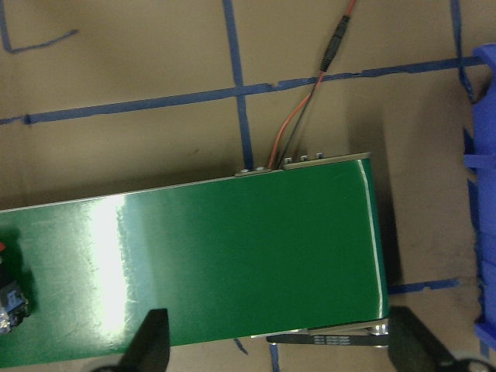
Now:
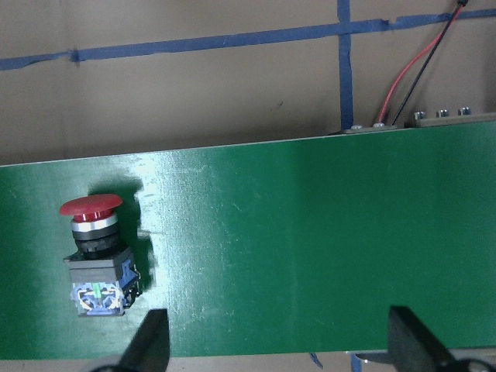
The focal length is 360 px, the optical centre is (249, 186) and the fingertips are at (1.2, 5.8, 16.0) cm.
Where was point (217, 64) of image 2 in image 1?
[143, 122]
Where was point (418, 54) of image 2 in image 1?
[296, 108]
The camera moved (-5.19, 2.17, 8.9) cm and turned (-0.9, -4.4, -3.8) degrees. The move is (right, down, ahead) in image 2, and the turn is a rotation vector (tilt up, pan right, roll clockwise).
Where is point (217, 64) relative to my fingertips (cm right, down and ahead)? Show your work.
Same point in image 1: (143, 122)
Lens distortion: small
Without the rotation = (143, 122) rotated by (0.9, 4.4, 3.8) degrees = (177, 112)
Shift in y = 112 − 64 = 48 px
Pixels from centre = 112 − 186 = -74 px
Depth = (focal length × move down − pixels from centre × move ahead) / shift = (360 × 2.17 − (-74) × 8.9) / 48 = (781.2 − (-658.6)) / 48 = 1439.8 / 48 = 30.0 cm
Right of the camera = (x − centre x) × depth / focal length = (217 − 249) × 30.0 / 360 = -2.7 cm
Down from the camera = (y − centre y) × depth / focal length = (64 − 186) × 30.0 / 360 = -10.2 cm
Offset = (right, down, depth) − fingertips = (-2.7, -10.2, 30.0) − (1.2, 5.8, 16.0) = (-3.9, -16.0, 14.0) cm
Would closing now pinch that exact spot? no
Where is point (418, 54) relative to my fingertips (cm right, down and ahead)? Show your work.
Same point in image 1: (296, 108)
Lens distortion: small
Without the rotation = (296, 108) rotated by (0.9, 4.4, 3.8) degrees = (330, 105)
Shift in x = 330 − 418 = -88 px
Pixels from centre = 330 − 249 = 81 px
Depth = (focal length × move right − pixels from centre × move ahead) / shift = (360 × (-5.19) − 81 × 8.9) / (-88) = (-1868.4 − 720.9) / (-88) = -2589.3 / (-88) = 29.4 cm
Right of the camera = (x − centre x) × depth / focal length = (418 − 249) × 29.4 / 360 = 13.8 cm
Down from the camera = (y − centre y) × depth / focal length = (54 − 186) × 29.4 / 360 = -10.8 cm
Offset = (right, down, depth) − fingertips = (13.8, -10.8, 29.4) − (1.2, 5.8, 16.0) = (12.6, -16.6, 13.4) cm
Would closing now pinch that exact spot? no
